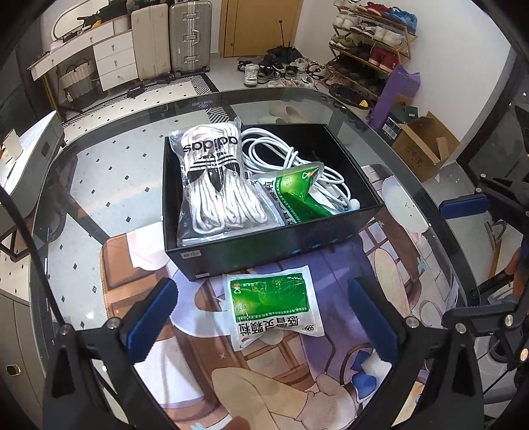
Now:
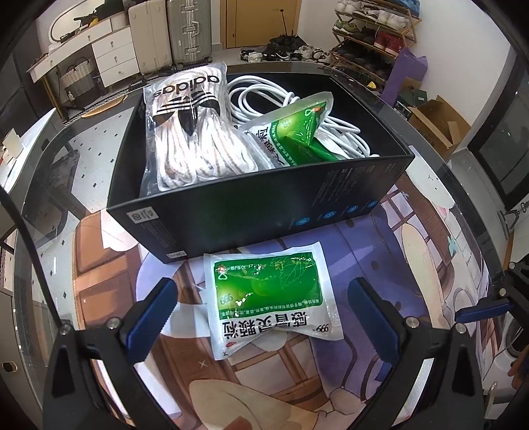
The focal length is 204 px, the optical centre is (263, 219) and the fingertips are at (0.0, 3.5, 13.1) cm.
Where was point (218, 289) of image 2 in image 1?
[234, 300]
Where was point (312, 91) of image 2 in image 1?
[308, 141]
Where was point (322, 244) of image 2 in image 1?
[310, 267]
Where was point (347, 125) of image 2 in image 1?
[333, 177]
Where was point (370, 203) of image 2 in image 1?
[348, 235]
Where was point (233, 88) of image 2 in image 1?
[245, 138]
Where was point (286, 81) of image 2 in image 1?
[288, 131]
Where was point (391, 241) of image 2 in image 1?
[364, 263]
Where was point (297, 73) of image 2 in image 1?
[296, 122]
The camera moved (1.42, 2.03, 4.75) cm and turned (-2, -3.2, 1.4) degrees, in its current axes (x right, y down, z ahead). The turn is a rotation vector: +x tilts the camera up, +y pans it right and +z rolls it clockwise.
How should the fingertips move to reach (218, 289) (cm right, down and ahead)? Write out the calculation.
Match in image 1: (234, 300)
Lens distortion: small
Corrected for the turn = (234, 300) rotated by (2, 3.2, -1.4) degrees = (248, 292)
Disparity in x = 248 - 218 = 30 px
Pixels from centre = 248 - 263 = -15 px
Depth = (focal length * move right - pixels from centre * move ahead) / disparity = (204 * 1.42 - (-15) * 4.75) / 30 = (289.68 - (-71.25)) / 30 = 360.93 / 30 = 12.0 cm
Right of the camera: about -2.8 cm
Down from the camera: about 4.4 cm
Offset = (right, down, depth) - fingertips = (-2.8, 4.4, 12.0) - (0.0, 3.5, 13.1) = (-2.8, 0.9, -1.1) cm
Between the fingers? maybe
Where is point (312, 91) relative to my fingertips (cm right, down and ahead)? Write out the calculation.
Match in image 1: (308, 141)
Lens distortion: too large to triangulate
Depth by eye: about 16.4 cm
Right of the camera: about 4.7 cm
Down from the camera: about -12.4 cm
Offset = (right, down, depth) - fingertips = (4.7, -12.4, 16.4) - (0.0, 3.5, 13.1) = (4.7, -15.9, 3.3) cm
Between the fingers? no
